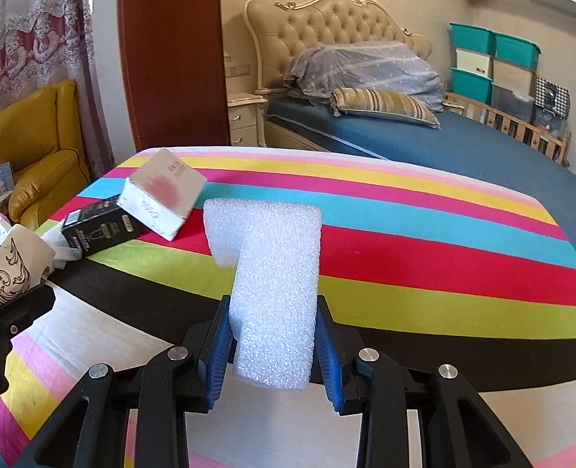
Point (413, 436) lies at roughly 103 mm from the camera.
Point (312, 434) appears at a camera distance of 112 mm.
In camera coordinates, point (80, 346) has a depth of 143 mm.
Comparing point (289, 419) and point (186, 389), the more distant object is point (289, 419).
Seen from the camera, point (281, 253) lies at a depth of 114 mm.
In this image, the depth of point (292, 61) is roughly 1524 mm.
